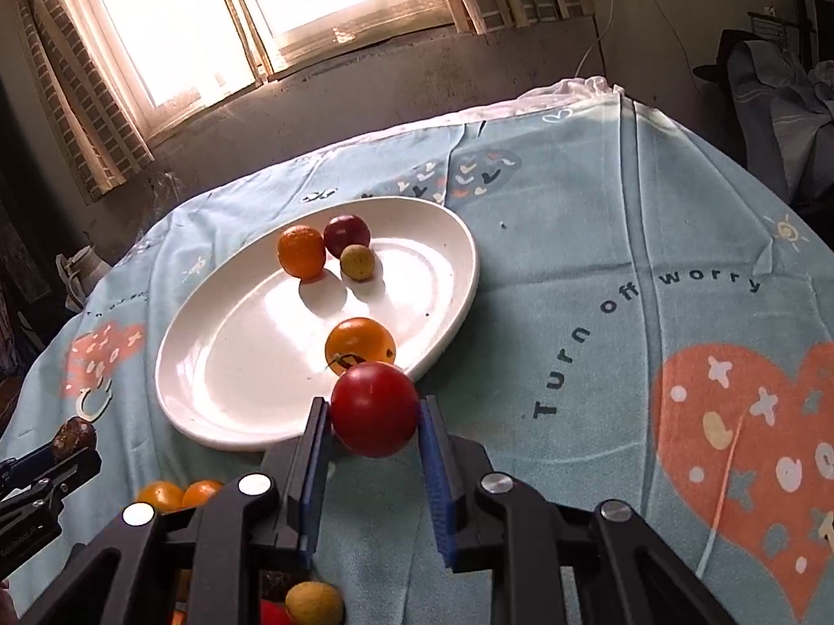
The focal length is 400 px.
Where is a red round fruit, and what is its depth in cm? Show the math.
Pixel: (374, 405)
Opposite edges: (374, 361), (374, 457)
Span in the image = 457 - 361 = 96 px
Physical span ~ 2.9 cm
Distance from the camera = focal length * physical span / span in the image = 400 * 2.9 / 96 = 12.1 cm
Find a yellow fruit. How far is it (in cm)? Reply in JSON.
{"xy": [312, 603], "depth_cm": 13.0}
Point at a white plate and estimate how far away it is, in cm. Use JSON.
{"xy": [241, 358], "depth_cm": 29.3}
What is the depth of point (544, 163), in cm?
32.7
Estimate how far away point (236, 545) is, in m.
0.055
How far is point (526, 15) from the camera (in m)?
0.645
